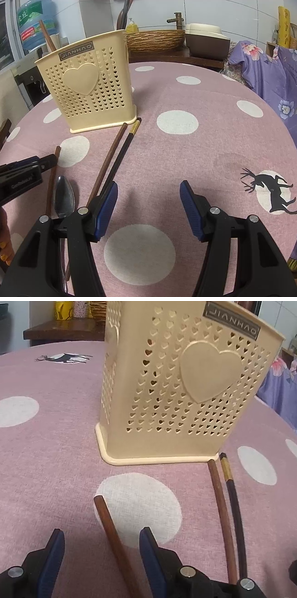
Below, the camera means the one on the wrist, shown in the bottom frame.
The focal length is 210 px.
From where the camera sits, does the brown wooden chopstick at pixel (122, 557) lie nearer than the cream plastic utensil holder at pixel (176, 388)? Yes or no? yes
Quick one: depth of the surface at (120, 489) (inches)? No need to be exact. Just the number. 6
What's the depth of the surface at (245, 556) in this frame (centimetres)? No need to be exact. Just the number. 15
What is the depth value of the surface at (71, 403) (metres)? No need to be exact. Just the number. 0.24
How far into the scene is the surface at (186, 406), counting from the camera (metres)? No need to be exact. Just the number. 0.16
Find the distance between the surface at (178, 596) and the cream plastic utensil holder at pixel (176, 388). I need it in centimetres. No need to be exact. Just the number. 13
